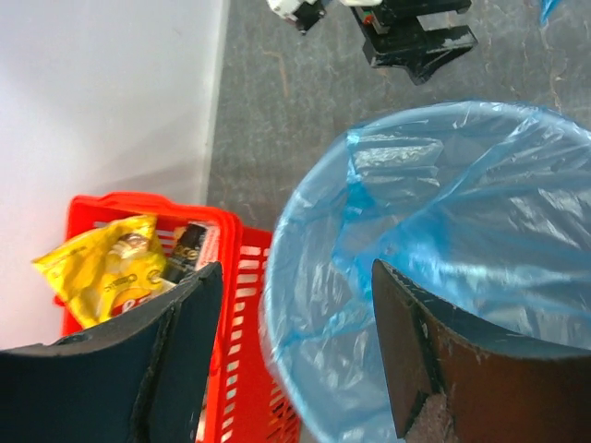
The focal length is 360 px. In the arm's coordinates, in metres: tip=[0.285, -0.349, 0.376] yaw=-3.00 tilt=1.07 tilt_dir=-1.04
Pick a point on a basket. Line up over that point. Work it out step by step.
Basket: pixel (249, 410)
Going straight down, the gripper lands at: (463, 257)
Error right in the image ≈ -0.212 m
Error up in the image ≈ -0.179 m
Image right, in the arm's axes = (cos(yaw), sin(yaw)) = (cos(-3.00), sin(-3.00)) = (-0.990, -0.141)
Image up, in the arm's axes = (-sin(yaw), cos(yaw)) = (0.141, -0.990)
Move = error right · image right + error up · image up = -0.212 · (-0.990, -0.141) + (-0.179) · (0.141, -0.990) = (0.185, 0.207) m
Target = tip + move = (0.285, -0.349) + (0.185, 0.207) = (0.470, -0.142) m
Length of the move = √(0.185² + 0.207²) = 0.278 m
Lined up before the move (within 0.02 m)? 0.278 ≥ 0.02, so no
